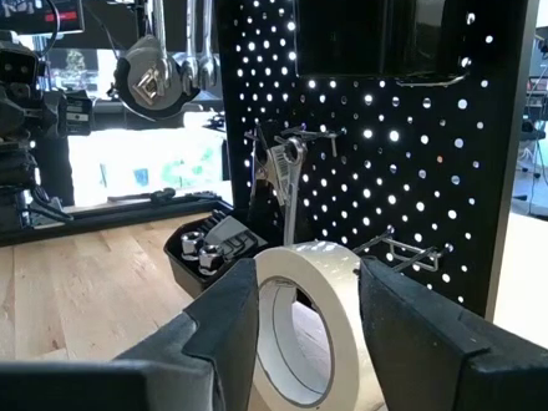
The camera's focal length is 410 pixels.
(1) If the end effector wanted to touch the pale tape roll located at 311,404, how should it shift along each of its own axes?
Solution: 1.2 centimeters right, 14.2 centimeters down and 9.1 centimeters forward
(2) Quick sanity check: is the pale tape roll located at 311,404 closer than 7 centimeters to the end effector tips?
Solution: no
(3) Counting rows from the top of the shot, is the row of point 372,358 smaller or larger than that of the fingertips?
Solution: larger
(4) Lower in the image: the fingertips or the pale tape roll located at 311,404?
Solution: the pale tape roll located at 311,404
